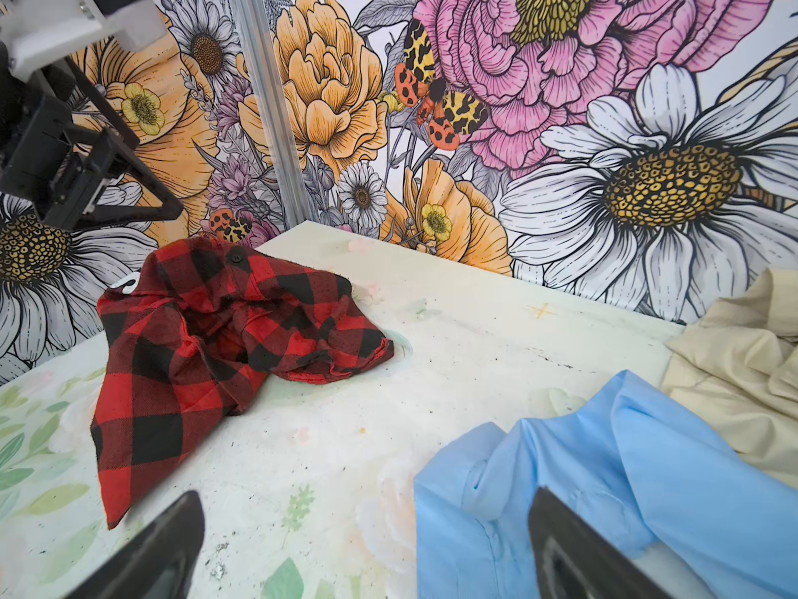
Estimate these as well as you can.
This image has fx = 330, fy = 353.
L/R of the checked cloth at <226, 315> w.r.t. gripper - left
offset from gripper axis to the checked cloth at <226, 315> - 16.2 cm left, then 9.3 cm down
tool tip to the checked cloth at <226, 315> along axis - 29.8 cm
